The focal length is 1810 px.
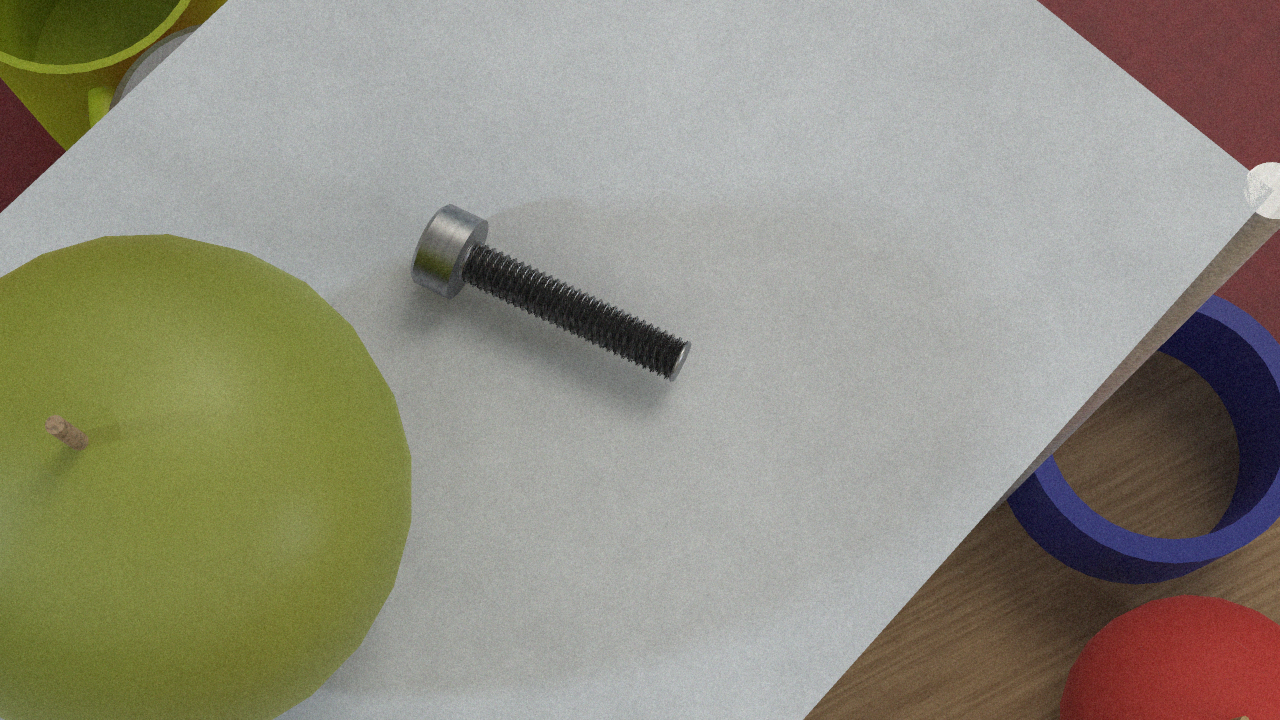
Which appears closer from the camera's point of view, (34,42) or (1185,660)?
(1185,660)

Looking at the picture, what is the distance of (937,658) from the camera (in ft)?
1.98

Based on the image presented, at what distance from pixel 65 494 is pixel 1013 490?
39.0cm

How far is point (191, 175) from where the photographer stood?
12.93 inches

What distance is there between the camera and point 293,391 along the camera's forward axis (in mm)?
253

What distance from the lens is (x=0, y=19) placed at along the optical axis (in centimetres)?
62.5

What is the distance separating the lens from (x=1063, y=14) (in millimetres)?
663

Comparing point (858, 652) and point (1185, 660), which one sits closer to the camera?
point (858, 652)

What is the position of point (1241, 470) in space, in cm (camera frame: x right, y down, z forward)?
(20.4, 3.7, 61.5)

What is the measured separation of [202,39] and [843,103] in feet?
0.39

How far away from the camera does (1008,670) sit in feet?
1.98

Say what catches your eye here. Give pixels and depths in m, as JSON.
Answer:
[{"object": "bolt", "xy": [516, 283], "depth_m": 0.312}]

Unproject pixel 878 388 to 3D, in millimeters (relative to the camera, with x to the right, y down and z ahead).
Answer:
(42, 5, 317)

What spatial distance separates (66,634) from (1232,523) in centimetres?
42.1

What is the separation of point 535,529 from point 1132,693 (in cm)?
28.4

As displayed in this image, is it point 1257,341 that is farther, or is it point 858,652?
point 1257,341

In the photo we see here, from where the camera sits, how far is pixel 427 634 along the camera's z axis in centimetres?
30.7

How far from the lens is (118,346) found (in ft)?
0.81
